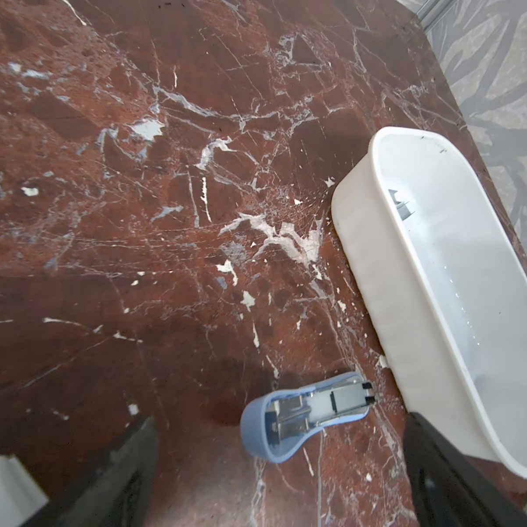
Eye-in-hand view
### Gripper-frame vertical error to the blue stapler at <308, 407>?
61 millimeters down

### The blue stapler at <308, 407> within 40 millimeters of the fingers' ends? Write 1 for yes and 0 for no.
0

